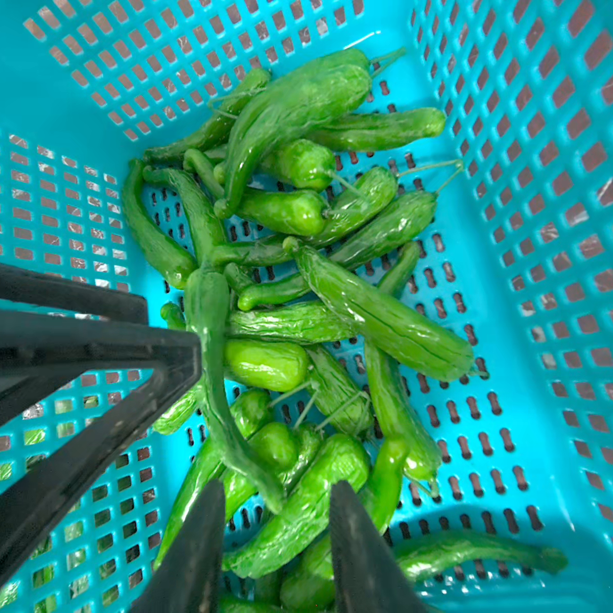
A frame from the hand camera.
If a wipe transition reveals the image starting from the right edge, is the gripper revealed after or before the small green pepper located at (x=209, y=137)?

before

If this photo were rotated 90 degrees clockwise, would the small green pepper located at (x=209, y=137) end up nearer the top or bottom?

top

